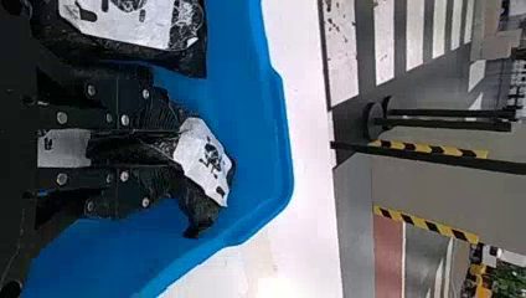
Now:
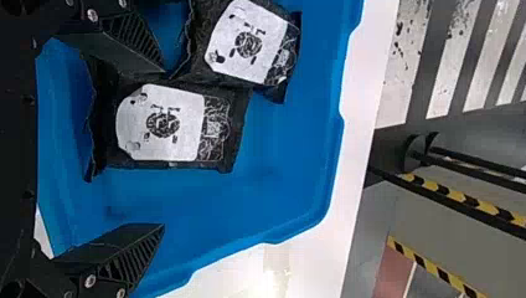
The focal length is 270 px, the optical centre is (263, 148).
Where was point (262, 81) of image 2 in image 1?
[166, 46]
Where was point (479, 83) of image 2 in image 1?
[413, 42]
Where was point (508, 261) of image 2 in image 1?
[481, 195]
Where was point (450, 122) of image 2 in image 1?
[399, 83]
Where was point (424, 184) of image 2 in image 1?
[392, 145]
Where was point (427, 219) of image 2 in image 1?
[403, 178]
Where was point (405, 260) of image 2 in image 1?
[393, 223]
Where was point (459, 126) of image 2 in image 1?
[407, 85]
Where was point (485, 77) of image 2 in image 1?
[417, 35]
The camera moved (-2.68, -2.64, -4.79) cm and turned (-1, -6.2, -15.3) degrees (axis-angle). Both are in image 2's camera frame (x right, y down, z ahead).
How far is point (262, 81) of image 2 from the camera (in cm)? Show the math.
Same point in image 1: (166, 46)
Lens distortion: small
Corrected for the turn = (166, 46) rotated by (1, 6.2, 15.3) degrees = (227, 26)
Parallax in y = 26 - 81 = -55 px
Pixels from centre = 26 - 148 = -122 px
Depth = (focal length · move down - pixels from centre · move ahead) / parallax = (270 · (-2.64) - (-122) · (-4.79)) / (-55) = (-712.8 - 584.38) / (-55) = -1297.18 / (-55) = 23.6 cm
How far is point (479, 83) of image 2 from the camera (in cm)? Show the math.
Same point in image 1: (413, 42)
Lens distortion: small
Corrected for the turn = (413, 42) rotated by (1, 6.2, 15.3) degrees = (481, 79)
Parallax in y = 79 - 83 = -4 px, too small to triangulate
Depth ≈ 264.5 cm
